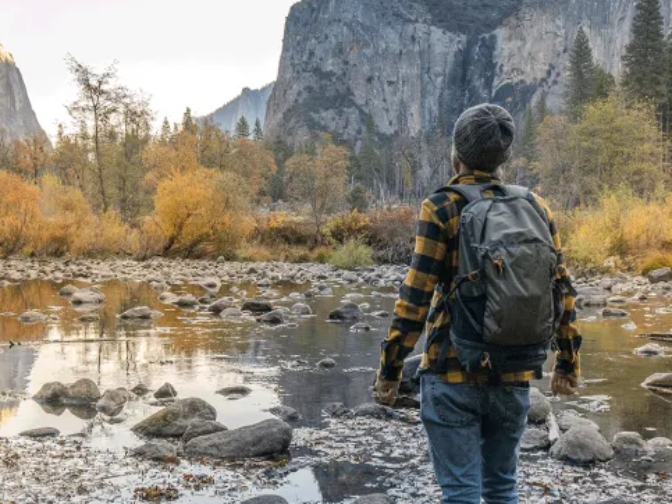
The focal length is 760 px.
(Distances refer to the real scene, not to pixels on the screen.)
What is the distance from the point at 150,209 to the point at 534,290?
49.2 metres

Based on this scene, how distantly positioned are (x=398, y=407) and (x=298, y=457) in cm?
205

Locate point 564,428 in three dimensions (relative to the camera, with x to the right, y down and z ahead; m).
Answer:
(2.05, 1.58, 6.69)

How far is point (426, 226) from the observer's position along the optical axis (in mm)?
2882

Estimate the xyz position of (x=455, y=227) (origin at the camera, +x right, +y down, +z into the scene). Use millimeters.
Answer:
(457, -92, 2895)

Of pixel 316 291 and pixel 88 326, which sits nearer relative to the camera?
pixel 88 326

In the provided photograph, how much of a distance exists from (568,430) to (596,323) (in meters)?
8.87

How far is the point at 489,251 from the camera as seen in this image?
8.95ft

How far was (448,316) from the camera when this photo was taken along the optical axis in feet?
9.51

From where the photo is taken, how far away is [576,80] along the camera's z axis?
7881 centimetres

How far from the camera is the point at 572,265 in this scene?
89.5 ft

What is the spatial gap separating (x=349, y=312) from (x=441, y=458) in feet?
40.9

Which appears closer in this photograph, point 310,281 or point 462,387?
point 462,387

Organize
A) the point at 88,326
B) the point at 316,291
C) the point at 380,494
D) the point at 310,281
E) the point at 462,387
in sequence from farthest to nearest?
the point at 310,281
the point at 316,291
the point at 88,326
the point at 380,494
the point at 462,387

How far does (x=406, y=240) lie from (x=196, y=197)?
32.1ft

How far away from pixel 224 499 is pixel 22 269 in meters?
26.3

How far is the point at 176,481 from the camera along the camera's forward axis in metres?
5.34

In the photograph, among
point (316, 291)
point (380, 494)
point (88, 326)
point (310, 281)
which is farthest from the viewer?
point (310, 281)

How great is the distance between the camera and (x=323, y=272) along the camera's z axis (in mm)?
29448

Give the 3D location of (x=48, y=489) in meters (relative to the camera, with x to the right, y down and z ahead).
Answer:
(-1.98, 1.63, 5.12)

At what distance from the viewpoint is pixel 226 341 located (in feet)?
40.3

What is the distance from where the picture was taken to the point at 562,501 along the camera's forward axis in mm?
4957
